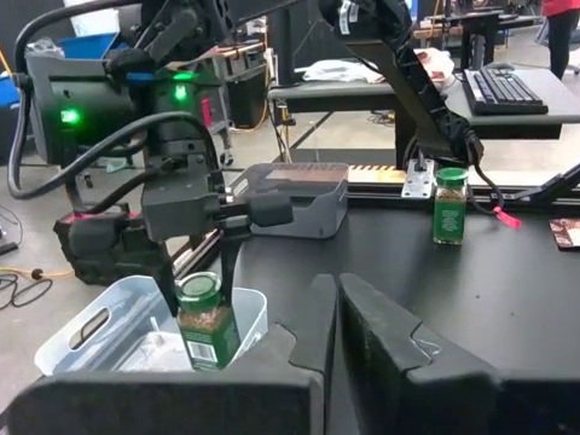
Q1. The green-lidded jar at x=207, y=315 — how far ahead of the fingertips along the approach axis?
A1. 0.211 m.

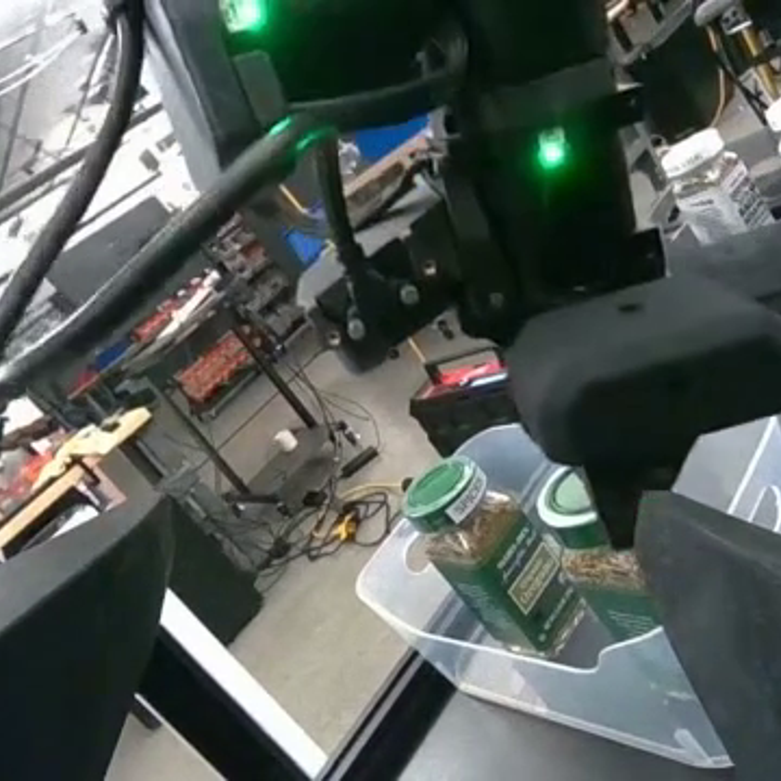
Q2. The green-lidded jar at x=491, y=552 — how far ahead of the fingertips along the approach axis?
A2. 0.199 m.

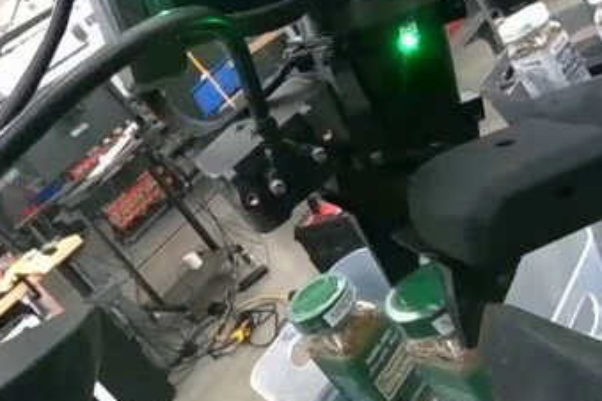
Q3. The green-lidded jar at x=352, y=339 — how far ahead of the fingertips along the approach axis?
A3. 0.201 m.

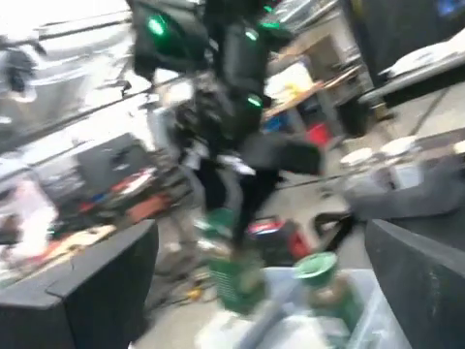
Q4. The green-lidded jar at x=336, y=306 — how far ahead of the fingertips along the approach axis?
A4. 0.163 m.

